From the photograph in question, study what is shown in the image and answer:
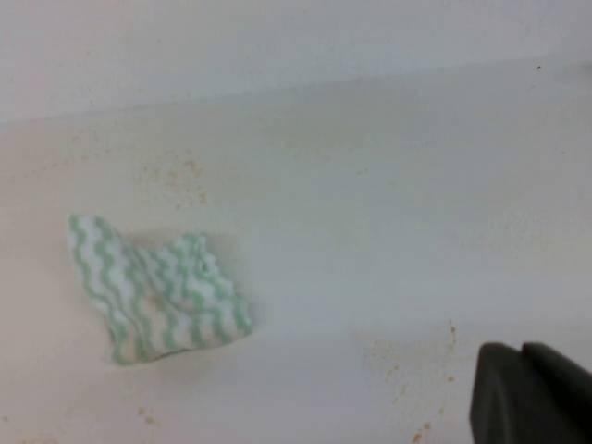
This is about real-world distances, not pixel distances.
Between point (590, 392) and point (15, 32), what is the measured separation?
22.33 inches

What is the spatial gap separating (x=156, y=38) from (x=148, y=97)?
0.063m

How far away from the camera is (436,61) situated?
56.8cm

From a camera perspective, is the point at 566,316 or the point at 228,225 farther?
the point at 228,225

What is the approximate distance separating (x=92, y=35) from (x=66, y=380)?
1.143 feet

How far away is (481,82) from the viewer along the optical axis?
526mm

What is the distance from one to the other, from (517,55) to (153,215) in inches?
15.64

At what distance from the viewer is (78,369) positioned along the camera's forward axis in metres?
0.320

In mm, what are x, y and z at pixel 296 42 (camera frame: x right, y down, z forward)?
(8, -182, 547)

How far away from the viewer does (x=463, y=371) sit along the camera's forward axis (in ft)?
0.951

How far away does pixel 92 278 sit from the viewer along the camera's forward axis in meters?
0.317

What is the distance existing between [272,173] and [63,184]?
17.8cm

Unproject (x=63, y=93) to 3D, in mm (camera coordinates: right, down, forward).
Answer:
(-226, -135, 566)

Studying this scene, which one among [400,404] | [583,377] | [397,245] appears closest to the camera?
[583,377]

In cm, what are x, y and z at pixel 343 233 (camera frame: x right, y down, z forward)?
(3.8, 0.3, 38.4)

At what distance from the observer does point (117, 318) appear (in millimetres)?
316

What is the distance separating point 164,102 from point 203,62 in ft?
0.196

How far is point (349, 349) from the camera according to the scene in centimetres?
30.9

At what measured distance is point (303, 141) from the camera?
0.487 metres

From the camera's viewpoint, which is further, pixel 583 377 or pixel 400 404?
pixel 400 404

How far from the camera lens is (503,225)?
0.370m

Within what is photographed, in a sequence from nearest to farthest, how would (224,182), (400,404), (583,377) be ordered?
(583,377), (400,404), (224,182)
